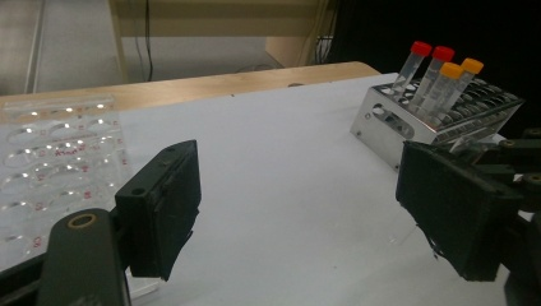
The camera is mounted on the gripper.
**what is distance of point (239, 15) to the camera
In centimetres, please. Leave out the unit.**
148.9

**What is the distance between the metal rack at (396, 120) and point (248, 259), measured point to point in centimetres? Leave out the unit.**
24.4

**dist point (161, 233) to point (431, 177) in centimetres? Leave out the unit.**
7.8

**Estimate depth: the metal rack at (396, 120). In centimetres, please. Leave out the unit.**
34.3

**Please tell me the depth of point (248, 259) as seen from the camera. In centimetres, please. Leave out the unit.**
23.2

